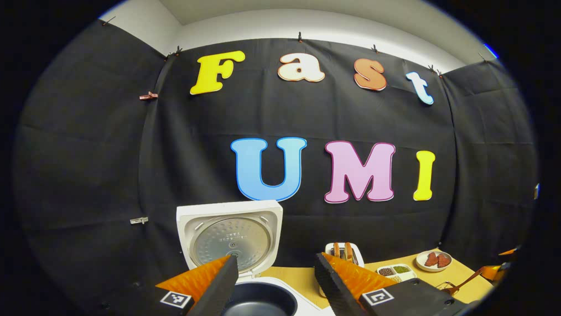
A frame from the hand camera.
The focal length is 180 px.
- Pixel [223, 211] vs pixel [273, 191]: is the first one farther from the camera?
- No.
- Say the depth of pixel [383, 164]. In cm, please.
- Approx. 73.1 centimeters.
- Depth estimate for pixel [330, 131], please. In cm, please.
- Approx. 77.3 centimeters.
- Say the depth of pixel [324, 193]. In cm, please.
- Approx. 72.6 centimeters.
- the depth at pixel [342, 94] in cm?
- Approx. 79.2 centimeters.
